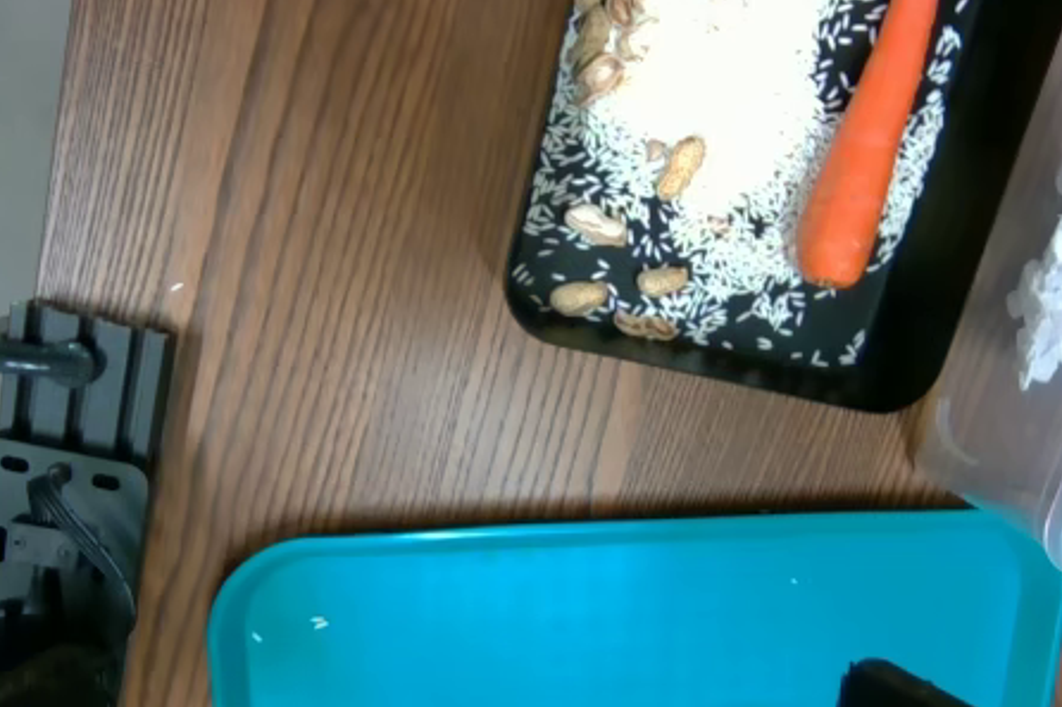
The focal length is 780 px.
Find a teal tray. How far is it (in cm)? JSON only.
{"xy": [486, 684], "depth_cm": 37.5}
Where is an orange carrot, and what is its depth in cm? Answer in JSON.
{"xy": [841, 220], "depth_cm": 31.0}
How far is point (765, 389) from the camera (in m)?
0.341
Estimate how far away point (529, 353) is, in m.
0.341
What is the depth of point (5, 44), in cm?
100.3
